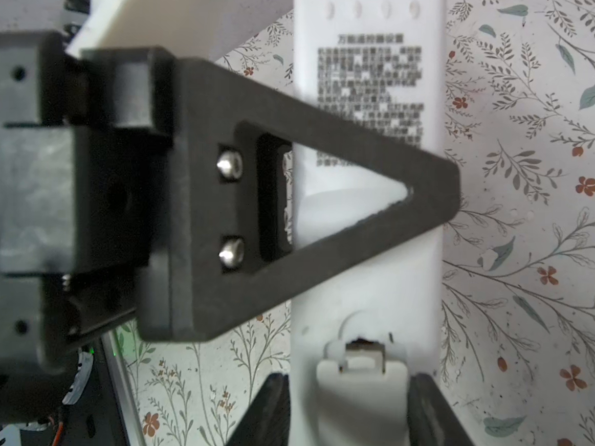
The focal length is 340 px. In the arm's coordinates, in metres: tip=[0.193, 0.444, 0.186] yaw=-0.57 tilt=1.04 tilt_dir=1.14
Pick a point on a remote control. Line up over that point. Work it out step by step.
Remote control: at (367, 20)
Spot straight below the gripper: (345, 392)
Gap right in the image ≈ 0.018 m
Gap up in the image ≈ 0.085 m
Image right, in the arm's axes = (cos(yaw), sin(yaw)) = (cos(-0.57), sin(-0.57)) = (0.842, -0.540)
Image up, in the arm's axes = (-sin(yaw), cos(yaw)) = (0.540, 0.842)
Move = gap right × image right + gap up × image up = 0.018 × (0.842, -0.540) + 0.085 × (0.540, 0.842) = (0.061, 0.062) m
New position = tip + move = (0.193, 0.444) + (0.061, 0.062) = (0.254, 0.506) m
Distance to move = √(0.061² + 0.062²) = 0.087 m
Lined up to begin with (within 0.02 m)? 0.087 ≥ 0.02, so no
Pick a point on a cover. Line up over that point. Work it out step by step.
Cover: at (360, 441)
Spot straight below the gripper: (345, 392)
Gap right in the image ≈ 0.004 m
Gap up in the image ≈ -0.010 m
Image right, in the arm's axes = (cos(yaw), sin(yaw)) = (cos(-0.57), sin(-0.57)) = (0.842, -0.540)
Image up, in the arm's axes = (-sin(yaw), cos(yaw)) = (0.540, 0.842)
Move = gap right × image right + gap up × image up = 0.004 × (0.842, -0.540) + (-0.010) × (0.540, 0.842) = (-0.002, -0.011) m
New position = tip + move = (0.193, 0.444) + (-0.002, -0.011) = (0.191, 0.433) m
Distance to move = √((-0.002)² + (-0.011)²) = 0.011 m
Lined up to begin with (within 0.02 m)? 0.011 < 0.02, so yes
